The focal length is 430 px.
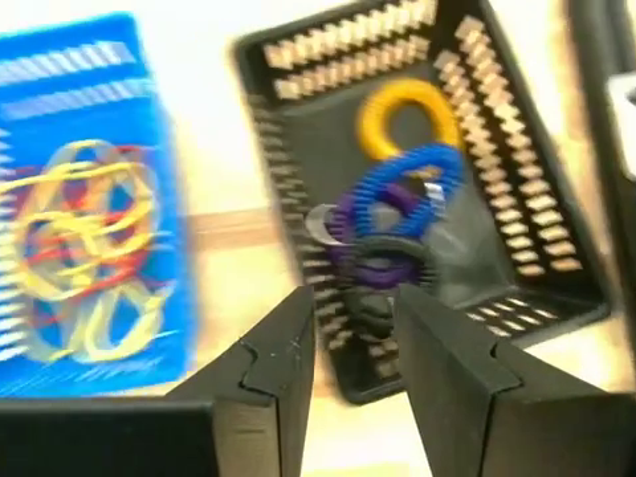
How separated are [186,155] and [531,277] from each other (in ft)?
0.606

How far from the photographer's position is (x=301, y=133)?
0.748 ft

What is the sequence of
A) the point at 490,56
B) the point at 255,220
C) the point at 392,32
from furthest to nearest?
1. the point at 255,220
2. the point at 392,32
3. the point at 490,56

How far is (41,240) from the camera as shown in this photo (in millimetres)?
218

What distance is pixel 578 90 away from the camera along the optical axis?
0.742 feet

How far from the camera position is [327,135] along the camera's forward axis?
0.746 ft

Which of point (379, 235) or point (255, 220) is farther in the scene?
point (255, 220)

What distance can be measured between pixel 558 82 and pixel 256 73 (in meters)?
0.159

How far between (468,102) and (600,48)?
0.240ft

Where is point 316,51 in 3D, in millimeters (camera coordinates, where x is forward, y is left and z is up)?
(197, 1, 86)

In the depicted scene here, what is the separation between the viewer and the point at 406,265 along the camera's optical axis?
0.676 feet

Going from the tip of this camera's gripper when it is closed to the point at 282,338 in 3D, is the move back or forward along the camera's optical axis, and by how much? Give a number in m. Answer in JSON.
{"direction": "back", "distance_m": 0.032}

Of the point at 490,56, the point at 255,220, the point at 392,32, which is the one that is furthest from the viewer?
the point at 255,220

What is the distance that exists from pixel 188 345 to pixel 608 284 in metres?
0.166

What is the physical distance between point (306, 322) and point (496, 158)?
0.154m

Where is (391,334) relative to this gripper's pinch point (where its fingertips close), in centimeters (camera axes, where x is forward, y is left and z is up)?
(8.8, -2.1, -2.5)

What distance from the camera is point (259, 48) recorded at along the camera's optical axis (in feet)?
0.612

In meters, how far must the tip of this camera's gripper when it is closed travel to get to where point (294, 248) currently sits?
0.069

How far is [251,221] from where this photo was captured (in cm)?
22.6

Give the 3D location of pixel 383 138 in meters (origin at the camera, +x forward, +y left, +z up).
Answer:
(0.220, -0.033, 0.051)

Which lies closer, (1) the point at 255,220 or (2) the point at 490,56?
(2) the point at 490,56

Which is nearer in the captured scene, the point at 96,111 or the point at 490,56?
the point at 490,56

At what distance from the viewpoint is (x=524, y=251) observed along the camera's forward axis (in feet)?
0.663

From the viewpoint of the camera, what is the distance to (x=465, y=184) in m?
0.223

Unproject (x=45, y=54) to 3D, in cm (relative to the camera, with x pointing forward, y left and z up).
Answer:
(19.2, 12.1, 8.2)

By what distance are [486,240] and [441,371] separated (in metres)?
0.155

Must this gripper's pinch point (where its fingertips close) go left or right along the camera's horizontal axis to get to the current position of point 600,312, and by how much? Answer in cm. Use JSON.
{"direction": "right", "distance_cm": 9.5}
